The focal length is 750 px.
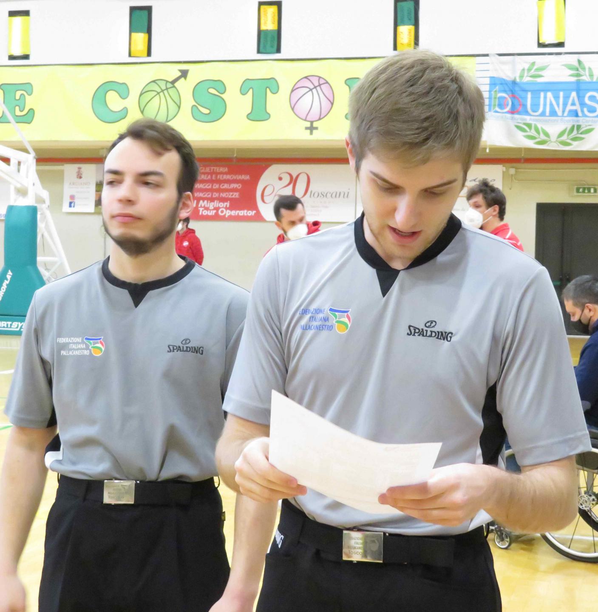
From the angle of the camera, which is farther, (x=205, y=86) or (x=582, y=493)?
(x=205, y=86)

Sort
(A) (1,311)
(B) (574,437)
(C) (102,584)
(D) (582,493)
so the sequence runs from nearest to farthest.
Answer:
(B) (574,437)
(C) (102,584)
(D) (582,493)
(A) (1,311)

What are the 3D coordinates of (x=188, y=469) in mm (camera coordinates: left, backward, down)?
(241, -1634, 359)

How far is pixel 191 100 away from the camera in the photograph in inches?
431

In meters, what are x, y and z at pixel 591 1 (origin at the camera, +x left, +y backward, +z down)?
(-4.36, -11.11, -4.53)

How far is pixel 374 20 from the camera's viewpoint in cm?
1181

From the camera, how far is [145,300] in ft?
5.67

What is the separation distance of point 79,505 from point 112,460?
0.12 meters

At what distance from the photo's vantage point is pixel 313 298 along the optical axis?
1.25 metres

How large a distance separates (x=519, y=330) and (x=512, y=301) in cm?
5

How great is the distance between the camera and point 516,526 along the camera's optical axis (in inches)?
44.0

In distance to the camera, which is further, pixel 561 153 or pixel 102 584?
pixel 561 153

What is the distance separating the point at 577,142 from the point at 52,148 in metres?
8.99

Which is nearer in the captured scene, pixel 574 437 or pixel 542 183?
pixel 574 437

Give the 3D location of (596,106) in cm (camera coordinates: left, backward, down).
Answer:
(-387, -970, -259)

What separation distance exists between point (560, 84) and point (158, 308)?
9.39m

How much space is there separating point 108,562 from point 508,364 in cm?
100

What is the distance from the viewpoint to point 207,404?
5.54 ft

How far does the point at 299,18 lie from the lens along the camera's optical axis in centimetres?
1211

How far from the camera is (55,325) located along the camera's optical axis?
1.73m

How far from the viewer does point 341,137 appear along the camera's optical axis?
1050 centimetres

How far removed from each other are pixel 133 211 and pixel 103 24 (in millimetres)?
12473

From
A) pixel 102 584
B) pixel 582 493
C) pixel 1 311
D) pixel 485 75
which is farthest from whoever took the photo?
pixel 485 75
